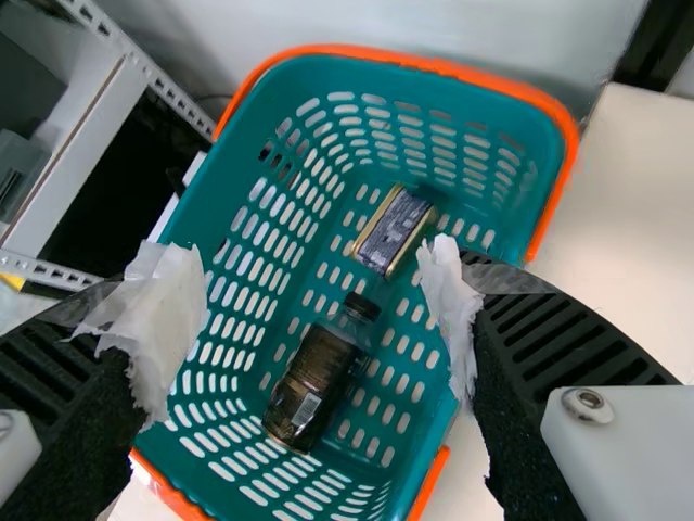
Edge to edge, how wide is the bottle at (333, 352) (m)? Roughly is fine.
0.06 m
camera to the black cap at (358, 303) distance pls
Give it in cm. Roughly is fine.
44 cm
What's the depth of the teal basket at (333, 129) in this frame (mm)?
456 mm
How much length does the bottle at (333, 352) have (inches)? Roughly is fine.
6 in
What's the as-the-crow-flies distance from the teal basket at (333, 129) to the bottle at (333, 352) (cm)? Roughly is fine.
23 cm
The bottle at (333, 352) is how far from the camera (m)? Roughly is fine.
0.41 m
